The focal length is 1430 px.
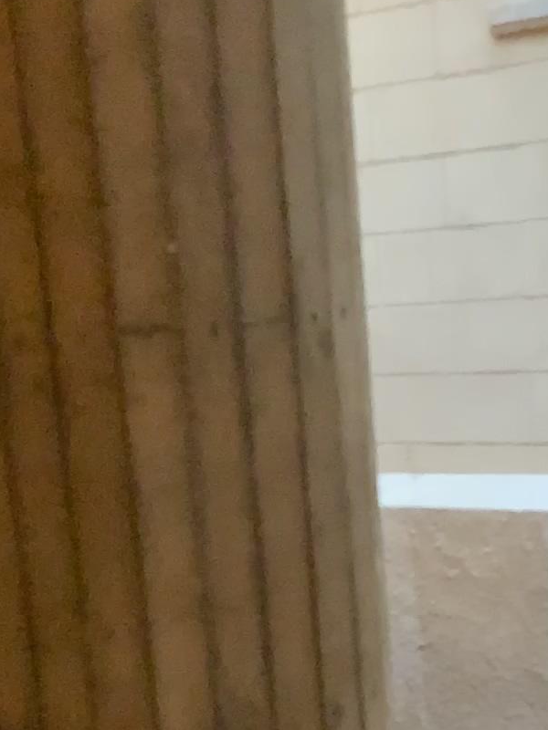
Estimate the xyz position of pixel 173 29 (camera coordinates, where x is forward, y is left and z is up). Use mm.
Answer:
(1401, 95, 316)

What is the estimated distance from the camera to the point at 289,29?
1.48 metres

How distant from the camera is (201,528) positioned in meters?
1.44

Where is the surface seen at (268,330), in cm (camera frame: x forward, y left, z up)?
(147, 0, 3)

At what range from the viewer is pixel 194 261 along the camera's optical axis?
4.68 feet

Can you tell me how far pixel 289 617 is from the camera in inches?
58.7

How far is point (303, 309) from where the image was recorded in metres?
1.50

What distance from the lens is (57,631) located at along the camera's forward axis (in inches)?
56.9

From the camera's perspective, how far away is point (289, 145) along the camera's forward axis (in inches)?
58.1

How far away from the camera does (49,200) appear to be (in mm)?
1396

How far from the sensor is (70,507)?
1.43 m
